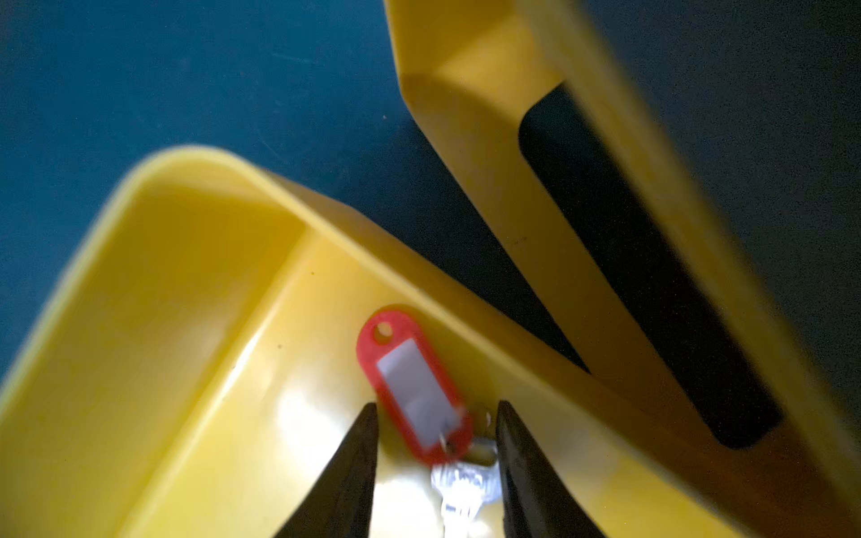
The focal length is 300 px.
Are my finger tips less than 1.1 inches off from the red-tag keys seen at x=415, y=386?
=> yes
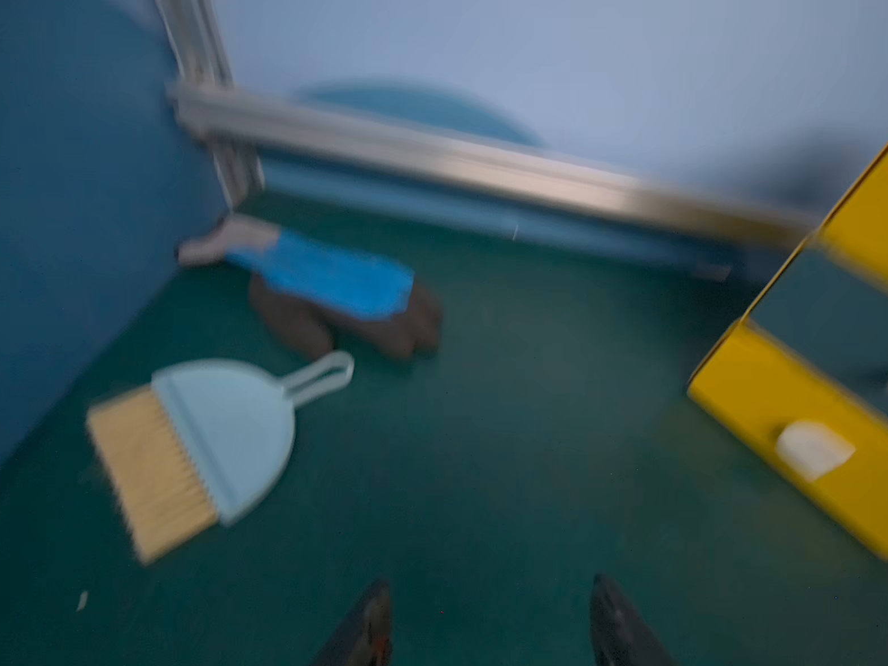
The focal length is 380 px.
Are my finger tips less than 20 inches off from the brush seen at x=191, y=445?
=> yes
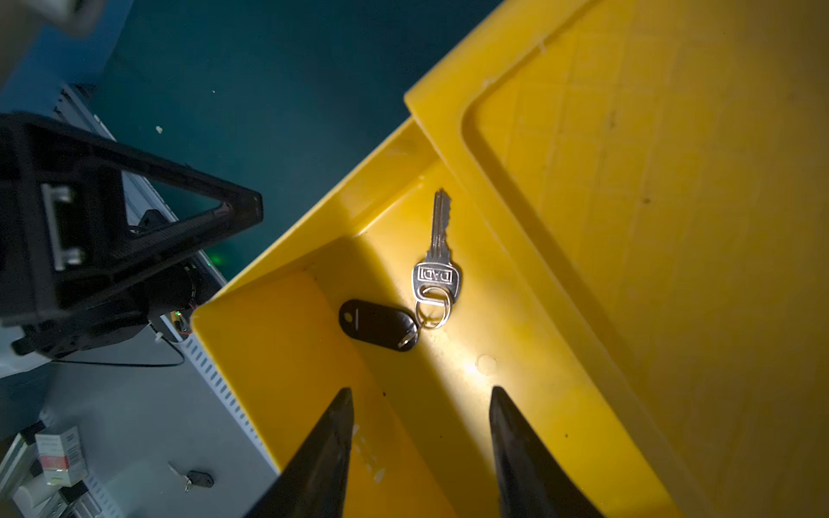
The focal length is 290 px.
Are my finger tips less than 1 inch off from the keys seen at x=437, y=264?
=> no
